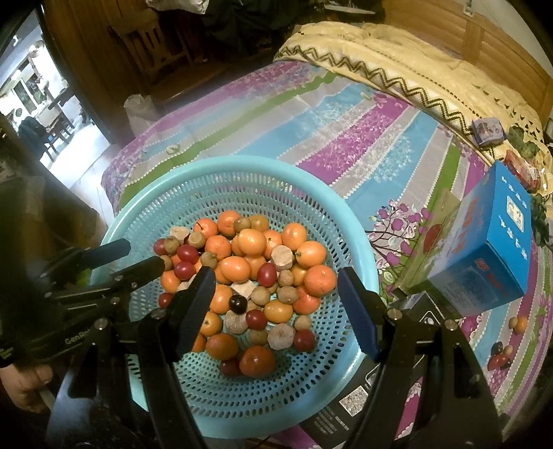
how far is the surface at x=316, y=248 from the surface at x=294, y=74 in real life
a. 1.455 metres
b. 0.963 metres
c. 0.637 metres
c
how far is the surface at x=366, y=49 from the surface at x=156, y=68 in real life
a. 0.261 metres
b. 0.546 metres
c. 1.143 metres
c
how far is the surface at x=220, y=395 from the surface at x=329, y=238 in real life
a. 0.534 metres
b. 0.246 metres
b
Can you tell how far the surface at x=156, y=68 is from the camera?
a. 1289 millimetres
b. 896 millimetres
b
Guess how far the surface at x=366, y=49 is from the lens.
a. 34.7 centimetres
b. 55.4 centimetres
b
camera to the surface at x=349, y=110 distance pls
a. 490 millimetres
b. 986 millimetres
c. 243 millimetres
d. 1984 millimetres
a
